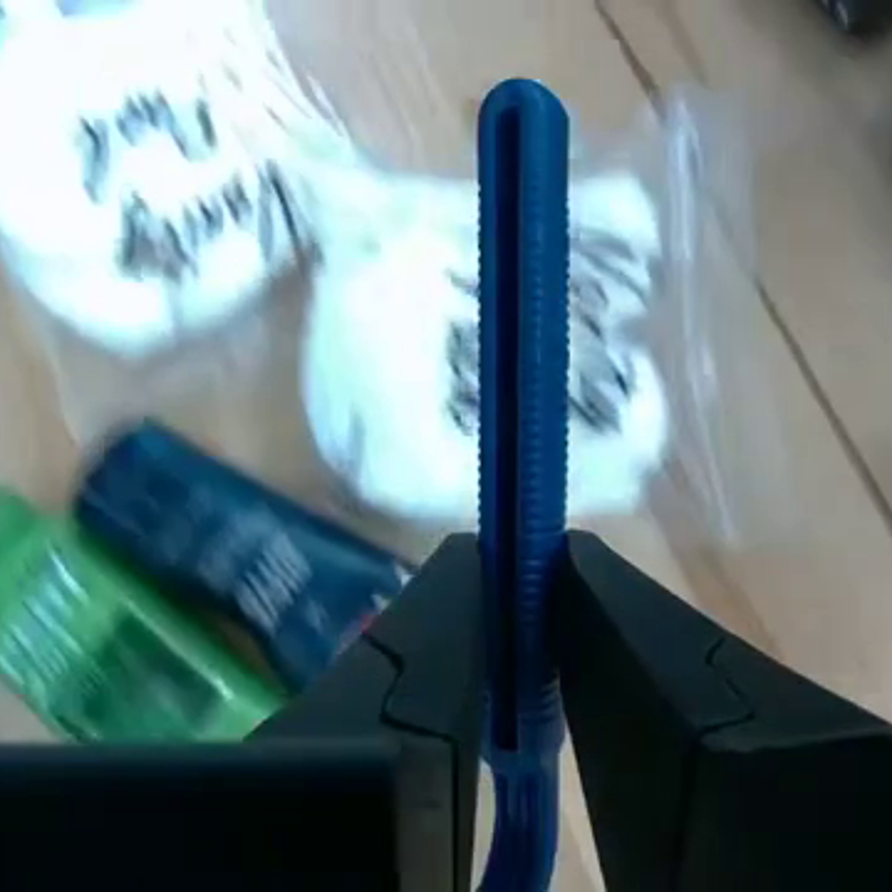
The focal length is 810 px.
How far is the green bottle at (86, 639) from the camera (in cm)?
15.8
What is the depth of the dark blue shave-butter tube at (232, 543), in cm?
16.5
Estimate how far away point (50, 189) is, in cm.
17.7
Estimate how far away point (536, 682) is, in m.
0.09
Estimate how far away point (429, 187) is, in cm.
18.4
